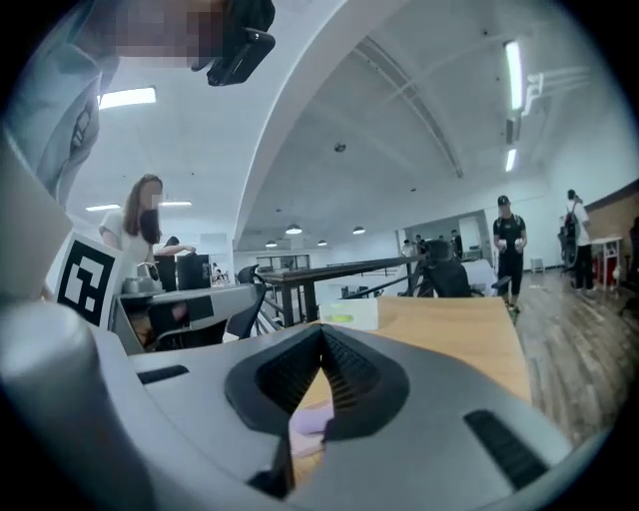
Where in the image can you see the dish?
(312, 424)

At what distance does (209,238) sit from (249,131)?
3.59 metres

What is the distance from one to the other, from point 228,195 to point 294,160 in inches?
106.02

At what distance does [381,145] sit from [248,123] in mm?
2816

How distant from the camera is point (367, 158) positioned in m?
3.32

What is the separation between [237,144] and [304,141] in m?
1.41

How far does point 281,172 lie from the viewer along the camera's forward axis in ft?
11.95

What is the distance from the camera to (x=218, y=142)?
2.30 metres

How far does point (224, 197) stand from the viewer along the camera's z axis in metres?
4.40

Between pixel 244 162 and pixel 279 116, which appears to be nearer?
pixel 279 116

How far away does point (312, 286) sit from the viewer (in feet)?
2.85

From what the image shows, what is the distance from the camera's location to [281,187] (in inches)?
170.89

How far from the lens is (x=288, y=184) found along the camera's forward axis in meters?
4.24

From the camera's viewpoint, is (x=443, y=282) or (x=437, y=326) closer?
(x=437, y=326)

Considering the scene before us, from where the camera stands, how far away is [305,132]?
2470mm

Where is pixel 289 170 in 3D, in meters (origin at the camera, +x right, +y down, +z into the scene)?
(-0.835, -2.168, 3.608)

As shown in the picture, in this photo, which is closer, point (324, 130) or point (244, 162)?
point (324, 130)

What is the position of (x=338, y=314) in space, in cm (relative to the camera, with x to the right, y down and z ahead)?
(7.3, 25.2, 58.1)
